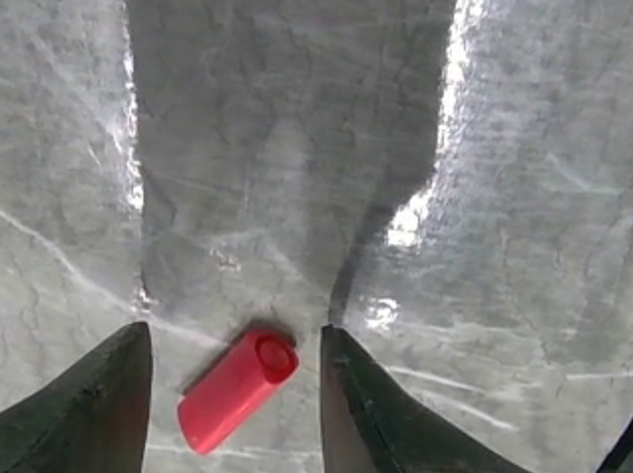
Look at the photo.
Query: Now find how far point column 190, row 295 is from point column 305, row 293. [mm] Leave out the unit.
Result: 22
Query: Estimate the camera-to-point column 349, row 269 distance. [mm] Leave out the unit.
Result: 145
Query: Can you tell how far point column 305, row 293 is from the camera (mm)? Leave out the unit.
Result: 149
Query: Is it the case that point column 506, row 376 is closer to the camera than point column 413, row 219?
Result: No
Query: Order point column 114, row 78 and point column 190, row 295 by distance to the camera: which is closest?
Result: point column 114, row 78
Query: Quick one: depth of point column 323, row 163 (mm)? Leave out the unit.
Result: 130
